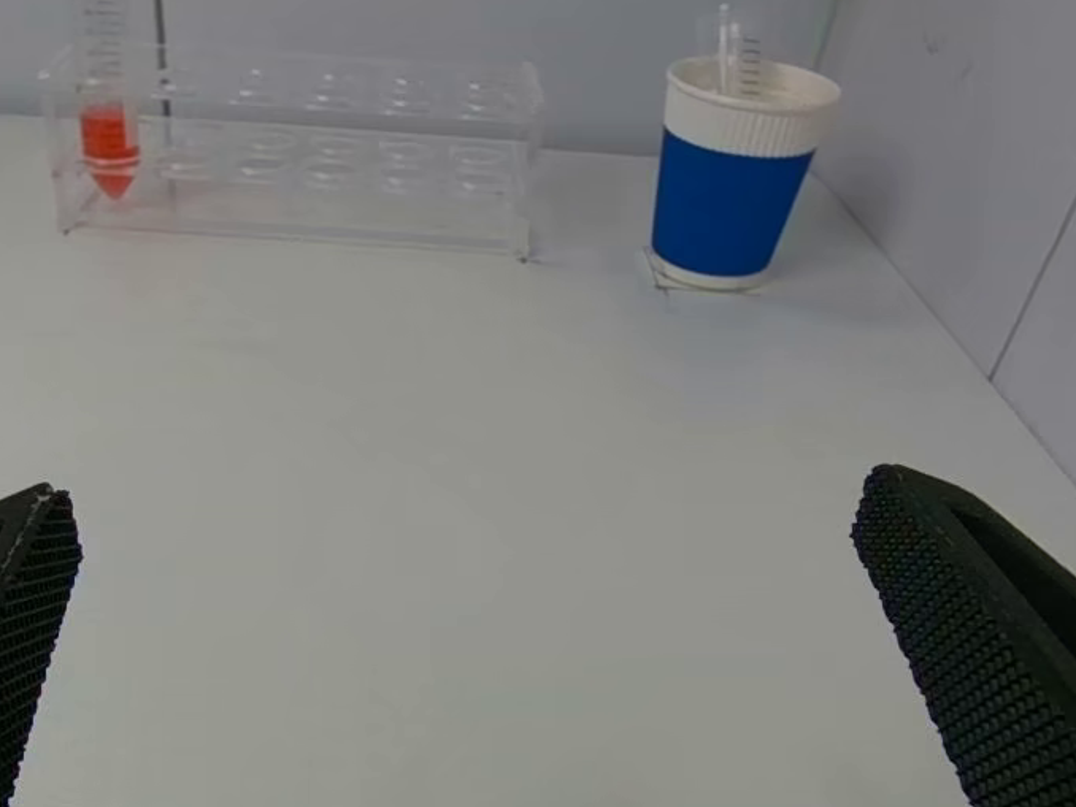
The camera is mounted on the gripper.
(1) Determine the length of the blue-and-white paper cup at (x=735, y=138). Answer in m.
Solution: 0.09 m
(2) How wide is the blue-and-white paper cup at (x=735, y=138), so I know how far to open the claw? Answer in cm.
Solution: 6 cm
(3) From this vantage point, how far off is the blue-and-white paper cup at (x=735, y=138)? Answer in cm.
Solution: 45 cm
